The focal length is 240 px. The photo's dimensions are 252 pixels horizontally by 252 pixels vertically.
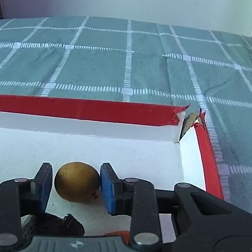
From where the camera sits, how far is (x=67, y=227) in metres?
0.108

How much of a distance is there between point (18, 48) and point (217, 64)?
0.318 m

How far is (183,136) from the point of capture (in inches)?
8.17

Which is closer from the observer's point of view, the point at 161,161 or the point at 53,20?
the point at 161,161

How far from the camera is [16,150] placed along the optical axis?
0.188 meters

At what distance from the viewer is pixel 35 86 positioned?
269 mm

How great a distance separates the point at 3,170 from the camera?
0.172 meters

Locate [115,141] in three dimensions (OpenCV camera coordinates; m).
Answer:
(-0.009, 0.013, 0.207)

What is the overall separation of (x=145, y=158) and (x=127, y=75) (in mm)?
139

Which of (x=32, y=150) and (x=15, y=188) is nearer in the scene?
(x=15, y=188)

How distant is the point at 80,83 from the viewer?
0.279 m

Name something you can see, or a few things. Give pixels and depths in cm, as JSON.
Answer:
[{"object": "yellow-brown round fruit", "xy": [76, 181], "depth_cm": 13.1}, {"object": "green checked cloth", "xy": [95, 58], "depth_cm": 33.1}]

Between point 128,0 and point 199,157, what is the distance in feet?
2.984

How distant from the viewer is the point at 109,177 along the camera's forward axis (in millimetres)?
112

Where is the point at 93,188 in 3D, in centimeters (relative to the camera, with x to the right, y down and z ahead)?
(-1.8, 3.6, 13.6)

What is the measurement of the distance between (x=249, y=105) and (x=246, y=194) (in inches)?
5.43

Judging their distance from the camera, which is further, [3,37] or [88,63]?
[3,37]

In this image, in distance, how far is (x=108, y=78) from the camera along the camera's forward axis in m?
0.293
